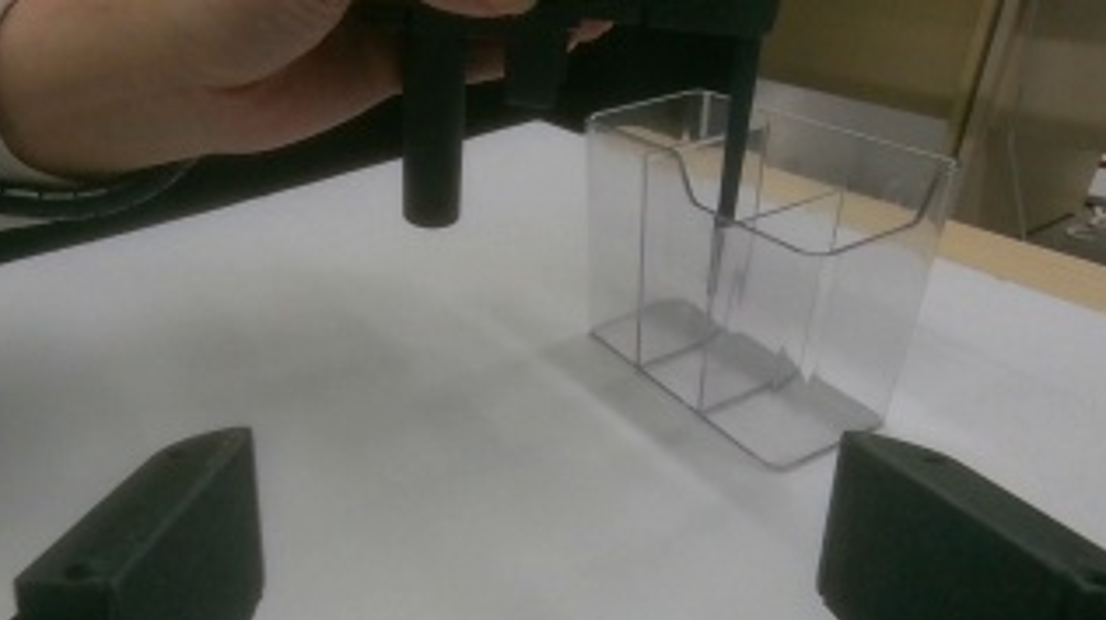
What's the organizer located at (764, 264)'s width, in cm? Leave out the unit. 12.7
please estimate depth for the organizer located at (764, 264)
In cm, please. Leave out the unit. 24.1
